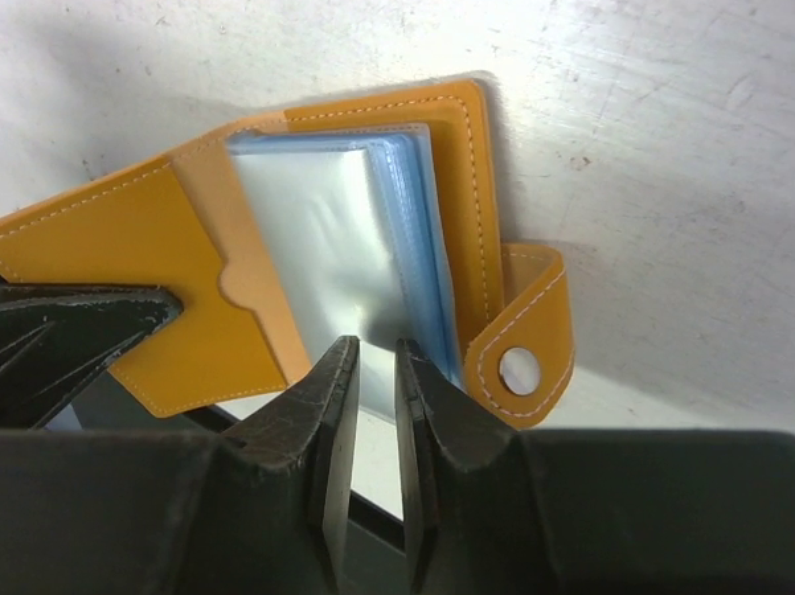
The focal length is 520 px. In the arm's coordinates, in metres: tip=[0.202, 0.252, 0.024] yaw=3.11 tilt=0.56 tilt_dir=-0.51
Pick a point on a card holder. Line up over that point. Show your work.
Card holder: at (73, 237)
Going straight down, the gripper lands at: (380, 345)
Gap right in the image: about -0.088 m
Gap up in the image: about 0.025 m
Image right, in the arm's axes = (cos(yaw), sin(yaw)) = (cos(3.11), sin(3.11)) = (-1.000, 0.032)
Image up, in the arm's axes = (-sin(yaw), cos(yaw)) = (-0.032, -1.000)
Move = gap right * image right + gap up * image up = -0.088 * (-1.000, 0.032) + 0.025 * (-0.032, -1.000) = (0.087, -0.028) m
New position = tip + move = (0.202, 0.252) + (0.087, -0.028) = (0.289, 0.224) m
Distance to move = sqrt(0.087^2 + (-0.028)^2) = 0.091 m
Lined up to begin with (within 0.02 m)? 0.091 >= 0.02, so no
